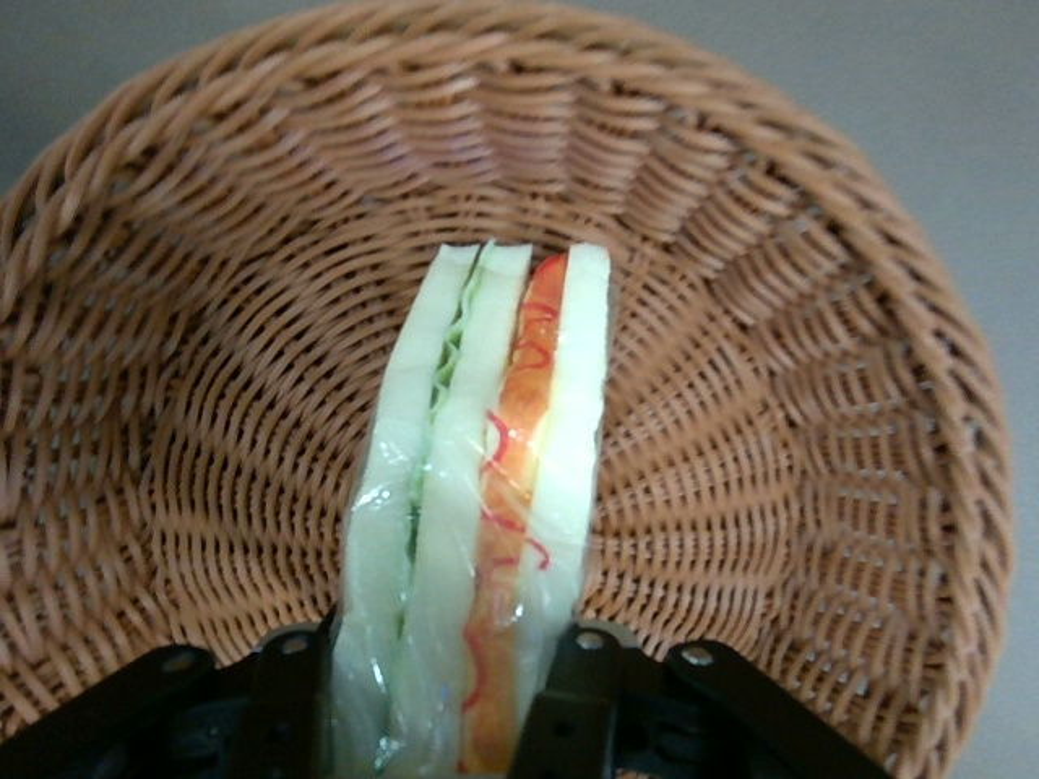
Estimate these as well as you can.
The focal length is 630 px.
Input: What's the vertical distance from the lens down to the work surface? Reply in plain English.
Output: It's 0.209m up.
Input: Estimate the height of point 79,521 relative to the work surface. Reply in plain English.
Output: It's 0.025m up.
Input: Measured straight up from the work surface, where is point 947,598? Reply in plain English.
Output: It's 0.050m up.
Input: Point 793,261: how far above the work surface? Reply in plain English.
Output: Its height is 0.039m.
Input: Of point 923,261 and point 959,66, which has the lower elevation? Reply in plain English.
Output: It's point 959,66.
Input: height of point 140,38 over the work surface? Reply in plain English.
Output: Its height is 0.000m.
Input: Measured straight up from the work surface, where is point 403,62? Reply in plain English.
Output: It's 0.054m up.
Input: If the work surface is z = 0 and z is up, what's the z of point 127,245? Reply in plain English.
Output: It's 0.042m up.
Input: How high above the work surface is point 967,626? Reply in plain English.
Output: It's 0.055m up.
